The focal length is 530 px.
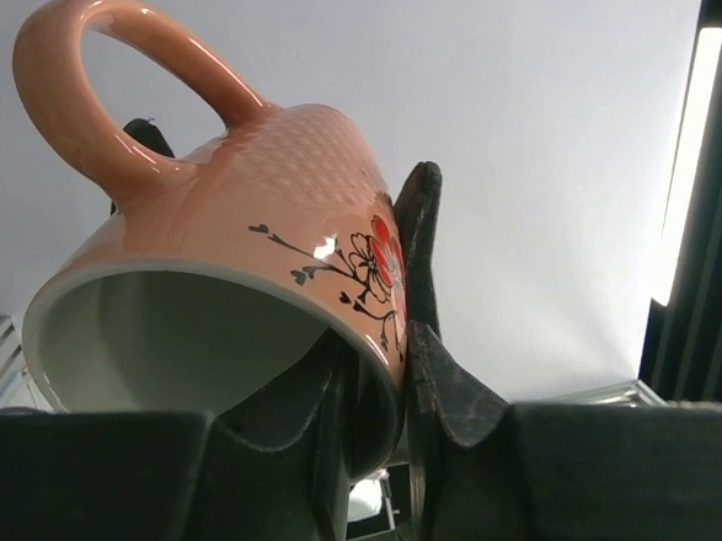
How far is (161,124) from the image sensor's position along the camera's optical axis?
605mm

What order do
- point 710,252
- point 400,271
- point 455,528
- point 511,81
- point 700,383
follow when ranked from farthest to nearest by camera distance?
point 700,383 > point 710,252 > point 511,81 > point 400,271 > point 455,528

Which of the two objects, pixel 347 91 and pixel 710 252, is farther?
pixel 710 252

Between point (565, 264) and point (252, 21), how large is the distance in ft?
1.765

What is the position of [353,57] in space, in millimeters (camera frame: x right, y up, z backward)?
(-8, 248, -614)

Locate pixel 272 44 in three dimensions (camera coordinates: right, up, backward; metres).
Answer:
(-0.098, 0.252, -0.594)

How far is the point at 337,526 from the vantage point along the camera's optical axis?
0.089 m

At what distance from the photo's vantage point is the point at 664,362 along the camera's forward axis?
96.74 inches

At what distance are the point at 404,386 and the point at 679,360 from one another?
2.711 m

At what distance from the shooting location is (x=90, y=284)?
0.128 m

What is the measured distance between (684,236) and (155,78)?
7.404 ft

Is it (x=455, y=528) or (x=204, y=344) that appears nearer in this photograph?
(x=455, y=528)

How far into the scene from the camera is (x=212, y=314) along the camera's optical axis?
0.529 ft

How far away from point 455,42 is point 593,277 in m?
0.414

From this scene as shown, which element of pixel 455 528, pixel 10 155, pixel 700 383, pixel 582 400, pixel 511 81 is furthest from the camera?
pixel 700 383

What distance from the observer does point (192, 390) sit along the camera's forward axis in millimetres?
156

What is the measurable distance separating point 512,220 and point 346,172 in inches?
24.94

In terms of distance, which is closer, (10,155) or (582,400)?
(10,155)

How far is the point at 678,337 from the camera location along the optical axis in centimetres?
235.7

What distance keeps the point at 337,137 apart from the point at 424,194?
3.1 centimetres

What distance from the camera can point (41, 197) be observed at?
0.609 meters

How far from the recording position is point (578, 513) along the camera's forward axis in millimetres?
30

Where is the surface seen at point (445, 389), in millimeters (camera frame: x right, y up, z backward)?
(15, -20, -91)
